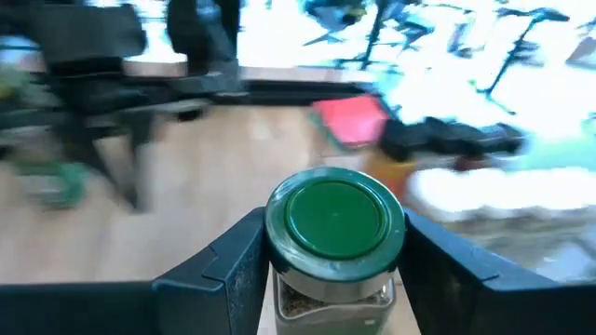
real distance the green-lidded spice jar located at <336, 244> to the surface at <381, 283> - 17 mm
the green-lidded spice jar located at <336, 244> distance to camera - 86 mm
closer: the surface at <274, 115> or the surface at <521, 134> - the surface at <521, 134>
